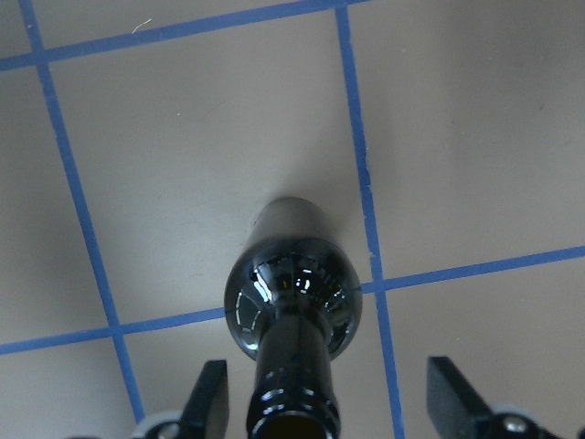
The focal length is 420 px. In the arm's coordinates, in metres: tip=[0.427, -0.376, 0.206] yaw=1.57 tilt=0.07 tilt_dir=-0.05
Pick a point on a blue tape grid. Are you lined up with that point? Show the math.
Blue tape grid: at (41, 55)
Going straight down, the gripper lands at: (326, 375)
Offset right in the picture ≈ -0.211 m
Offset up in the picture ≈ 0.164 m
Picture right, in the arm's axes = (cos(yaw), sin(yaw)) = (cos(1.57), sin(1.57)) = (0.001, 1.000)
Picture up, in the arm's axes = (-sin(yaw), cos(yaw)) = (-1.000, 0.001)
Move = offset right * picture right + offset up * picture up = -0.211 * (0.001, 1.000) + 0.164 * (-1.000, 0.001) = (-0.164, -0.211) m
New position = tip + move = (0.427, -0.376) + (-0.164, -0.211) = (0.263, -0.587) m
Length of the move = sqrt((-0.164)^2 + (-0.211)^2) = 0.267 m
Lined up (within 0.02 m)? 0.267 >= 0.02, so no
